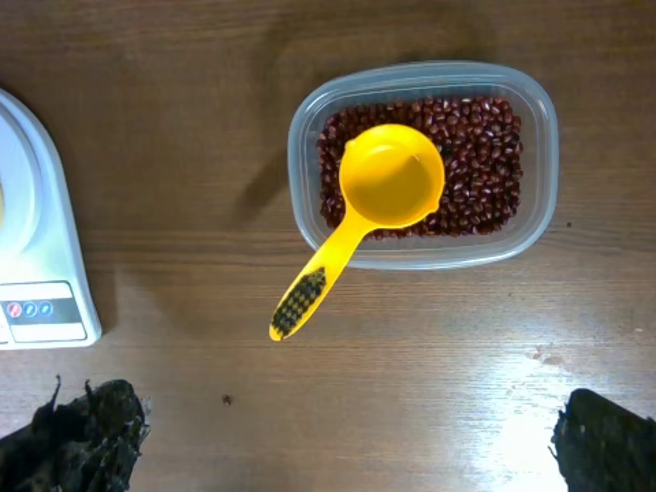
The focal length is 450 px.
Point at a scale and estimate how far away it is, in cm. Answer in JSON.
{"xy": [7, 302], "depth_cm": 36.5}
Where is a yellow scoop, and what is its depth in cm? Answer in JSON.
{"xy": [392, 176], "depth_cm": 27.7}
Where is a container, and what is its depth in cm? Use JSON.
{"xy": [410, 81], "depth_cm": 25.6}
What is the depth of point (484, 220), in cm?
29.7
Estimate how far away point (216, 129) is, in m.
0.34
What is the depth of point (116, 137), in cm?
34.9
